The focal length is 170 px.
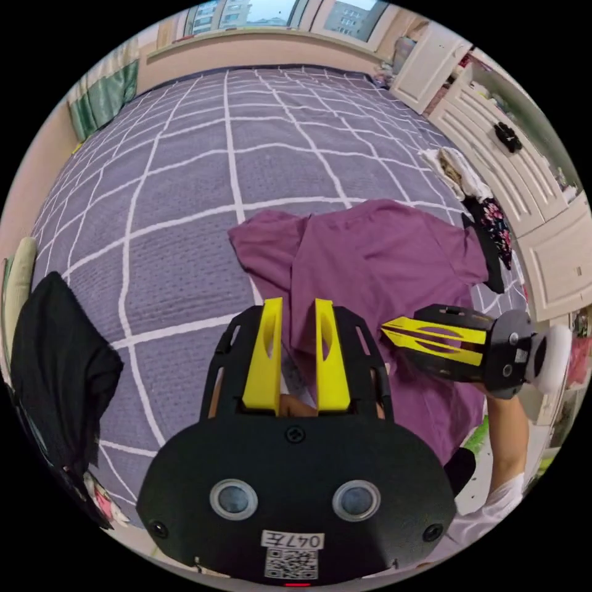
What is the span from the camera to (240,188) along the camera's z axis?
0.236 meters

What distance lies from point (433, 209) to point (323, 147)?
1.063ft

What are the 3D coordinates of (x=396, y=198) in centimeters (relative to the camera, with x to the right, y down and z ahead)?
(22.4, -22.9, 31.4)

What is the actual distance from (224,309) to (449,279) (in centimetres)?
42.9

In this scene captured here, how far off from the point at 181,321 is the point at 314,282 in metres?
0.172

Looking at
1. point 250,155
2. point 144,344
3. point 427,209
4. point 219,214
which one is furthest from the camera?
point 427,209

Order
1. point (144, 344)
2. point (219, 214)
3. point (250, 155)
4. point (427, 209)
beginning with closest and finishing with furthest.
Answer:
point (144, 344) < point (219, 214) < point (250, 155) < point (427, 209)

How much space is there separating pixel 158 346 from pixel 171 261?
112mm

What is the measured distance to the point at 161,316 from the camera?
17.8cm

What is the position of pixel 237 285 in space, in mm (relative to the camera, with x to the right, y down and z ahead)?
(-74, -18, 207)

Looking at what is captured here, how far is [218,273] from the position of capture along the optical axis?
20.5cm

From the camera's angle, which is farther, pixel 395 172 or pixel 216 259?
pixel 395 172

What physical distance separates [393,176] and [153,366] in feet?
1.997

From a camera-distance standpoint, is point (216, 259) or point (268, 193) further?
point (268, 193)

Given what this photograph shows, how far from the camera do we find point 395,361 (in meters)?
0.223

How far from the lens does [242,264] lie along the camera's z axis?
213 millimetres

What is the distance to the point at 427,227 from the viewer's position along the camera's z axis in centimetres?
30.6

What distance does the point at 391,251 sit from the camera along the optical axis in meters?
0.264

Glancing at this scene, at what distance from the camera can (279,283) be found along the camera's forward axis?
0.204 meters

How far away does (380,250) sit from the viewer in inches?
10.09

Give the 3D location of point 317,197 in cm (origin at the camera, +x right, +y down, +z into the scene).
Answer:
(3.4, -17.5, 26.5)

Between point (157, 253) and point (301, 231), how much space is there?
0.666ft
